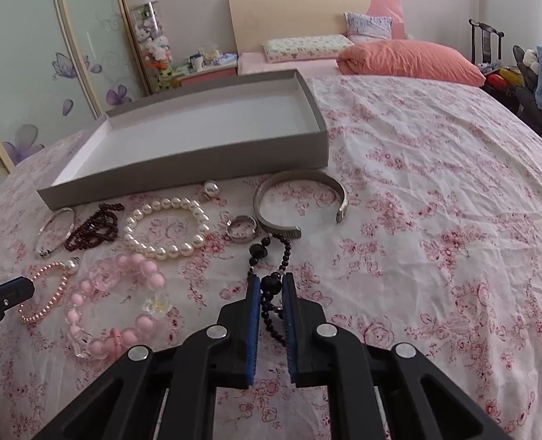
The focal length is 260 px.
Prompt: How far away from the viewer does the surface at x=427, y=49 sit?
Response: Roughly 86.0 cm

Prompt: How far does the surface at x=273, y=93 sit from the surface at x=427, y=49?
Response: Roughly 112.8 cm

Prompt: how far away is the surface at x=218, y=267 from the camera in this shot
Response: Roughly 15.7 cm

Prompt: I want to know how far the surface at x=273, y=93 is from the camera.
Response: Roughly 33.3 cm

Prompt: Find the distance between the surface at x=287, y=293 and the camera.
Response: Roughly 9.9 cm

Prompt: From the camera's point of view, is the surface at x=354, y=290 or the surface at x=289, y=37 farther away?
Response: The surface at x=289, y=37

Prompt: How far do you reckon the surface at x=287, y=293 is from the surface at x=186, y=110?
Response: Roughly 33.2 cm

